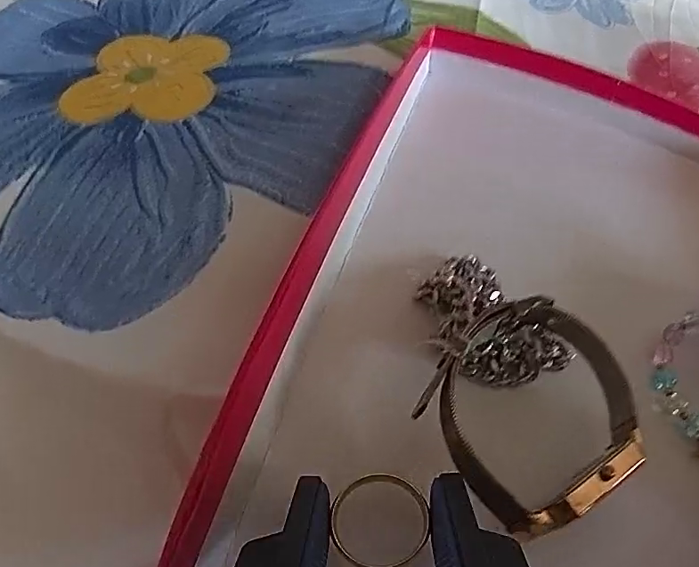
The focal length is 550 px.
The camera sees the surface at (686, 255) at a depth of 20 cm.
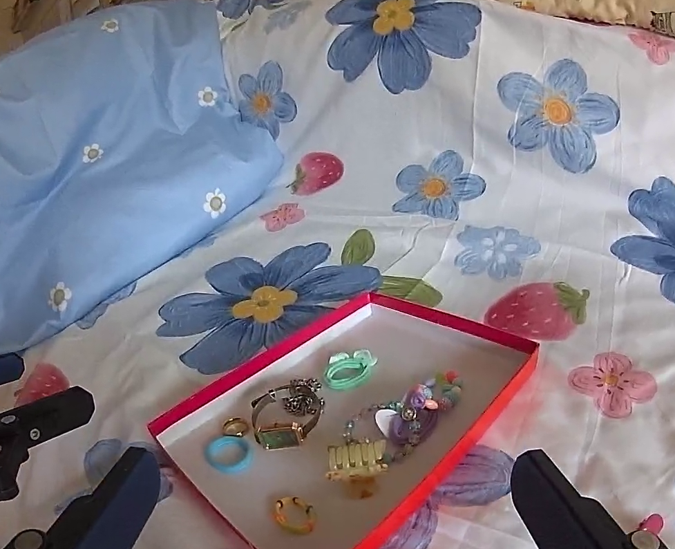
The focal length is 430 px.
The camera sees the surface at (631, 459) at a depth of 24 cm.
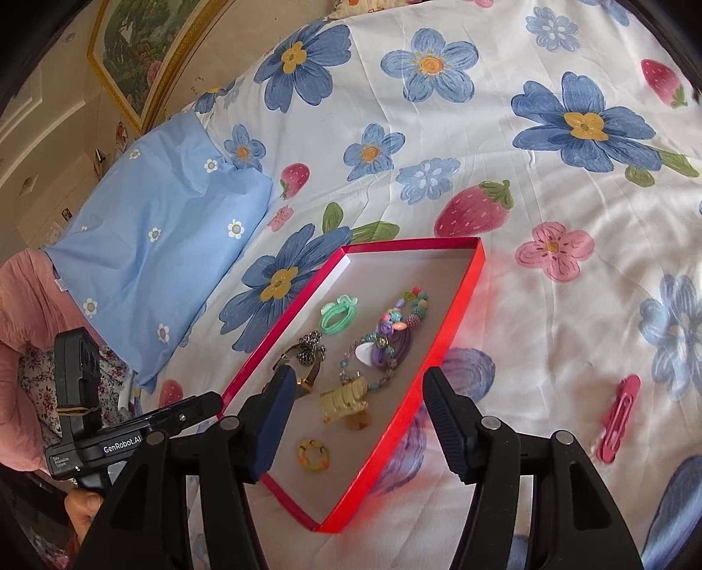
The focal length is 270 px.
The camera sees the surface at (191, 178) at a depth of 68 cm.
